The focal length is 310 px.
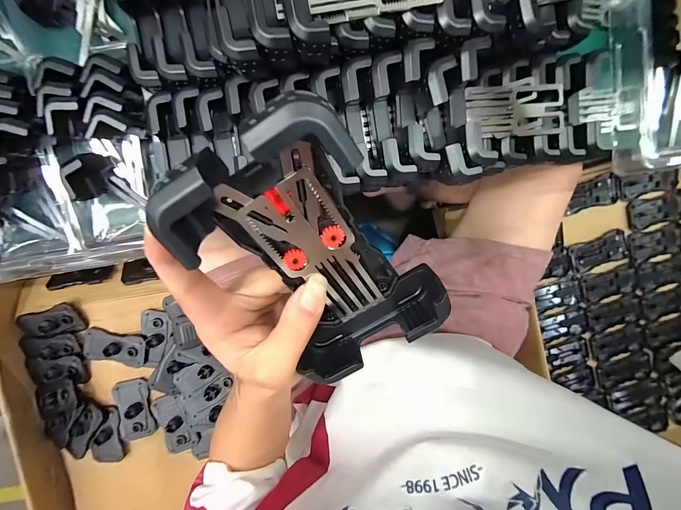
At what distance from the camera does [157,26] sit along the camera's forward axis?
10.14 inches

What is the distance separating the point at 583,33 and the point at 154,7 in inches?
14.75

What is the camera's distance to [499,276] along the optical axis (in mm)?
451

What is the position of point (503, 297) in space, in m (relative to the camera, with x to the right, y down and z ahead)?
(0.237, 0.063, 0.449)

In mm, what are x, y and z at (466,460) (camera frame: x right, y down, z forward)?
(107, 176, 263)

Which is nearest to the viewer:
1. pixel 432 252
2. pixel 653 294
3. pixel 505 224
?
pixel 505 224

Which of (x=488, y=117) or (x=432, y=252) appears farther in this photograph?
(x=432, y=252)

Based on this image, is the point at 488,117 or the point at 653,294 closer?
the point at 488,117

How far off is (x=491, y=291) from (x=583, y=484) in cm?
27.8

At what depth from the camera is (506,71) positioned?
278mm

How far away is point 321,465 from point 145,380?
409mm

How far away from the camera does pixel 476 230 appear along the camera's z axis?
503 millimetres

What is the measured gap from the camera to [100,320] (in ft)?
1.84

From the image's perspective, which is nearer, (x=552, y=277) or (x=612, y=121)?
(x=612, y=121)

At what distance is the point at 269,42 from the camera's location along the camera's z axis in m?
0.20

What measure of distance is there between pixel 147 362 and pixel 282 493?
1.327ft

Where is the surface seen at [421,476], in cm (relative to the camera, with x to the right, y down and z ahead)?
(7.0, 19.2, 26.7)

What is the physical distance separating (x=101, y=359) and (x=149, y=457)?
8.59 inches

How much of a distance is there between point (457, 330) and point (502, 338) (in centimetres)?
6.4

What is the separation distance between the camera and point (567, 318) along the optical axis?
1.985 ft

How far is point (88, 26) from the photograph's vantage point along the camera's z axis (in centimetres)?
28.6

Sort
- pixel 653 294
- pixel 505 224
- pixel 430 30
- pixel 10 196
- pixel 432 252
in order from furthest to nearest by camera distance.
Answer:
pixel 653 294 > pixel 432 252 > pixel 505 224 > pixel 10 196 > pixel 430 30

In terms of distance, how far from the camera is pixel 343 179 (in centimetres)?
24.4
